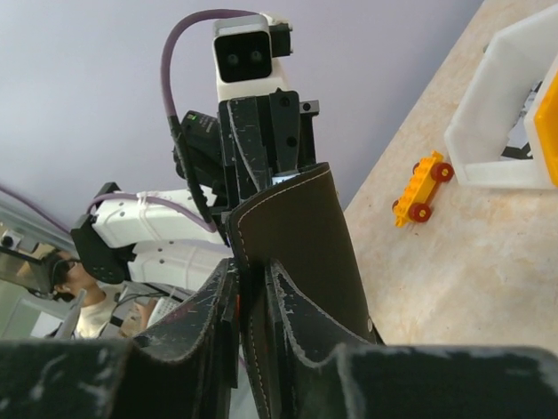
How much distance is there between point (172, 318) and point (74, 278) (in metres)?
0.834

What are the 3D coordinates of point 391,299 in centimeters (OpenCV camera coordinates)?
(15.3, 12.3, 53.2)

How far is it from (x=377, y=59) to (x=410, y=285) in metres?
0.477

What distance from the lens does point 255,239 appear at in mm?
141

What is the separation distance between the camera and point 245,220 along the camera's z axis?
0.138m

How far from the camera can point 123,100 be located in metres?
0.746

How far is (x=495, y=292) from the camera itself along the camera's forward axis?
0.391 metres

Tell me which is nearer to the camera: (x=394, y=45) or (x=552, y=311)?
(x=552, y=311)

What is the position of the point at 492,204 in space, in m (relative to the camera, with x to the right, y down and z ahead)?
(0.245, -0.006, 0.451)

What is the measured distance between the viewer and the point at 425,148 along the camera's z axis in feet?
2.113

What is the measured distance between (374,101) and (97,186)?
60.5cm

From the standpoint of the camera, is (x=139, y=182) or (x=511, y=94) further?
(x=139, y=182)

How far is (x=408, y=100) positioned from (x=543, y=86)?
1.526ft

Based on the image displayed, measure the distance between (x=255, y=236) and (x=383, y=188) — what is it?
1.964 feet

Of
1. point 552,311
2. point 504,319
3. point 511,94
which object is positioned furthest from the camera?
point 511,94

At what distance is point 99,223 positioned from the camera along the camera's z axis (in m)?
0.477

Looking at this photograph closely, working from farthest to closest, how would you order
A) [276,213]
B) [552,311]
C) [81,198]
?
[81,198], [552,311], [276,213]

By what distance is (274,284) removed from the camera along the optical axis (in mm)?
112

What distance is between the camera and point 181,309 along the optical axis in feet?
0.306

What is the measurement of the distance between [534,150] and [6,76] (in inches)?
33.78

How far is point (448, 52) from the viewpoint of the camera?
782 mm

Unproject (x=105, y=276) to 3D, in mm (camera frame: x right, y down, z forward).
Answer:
(-250, 96, 539)

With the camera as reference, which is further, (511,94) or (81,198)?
(81,198)
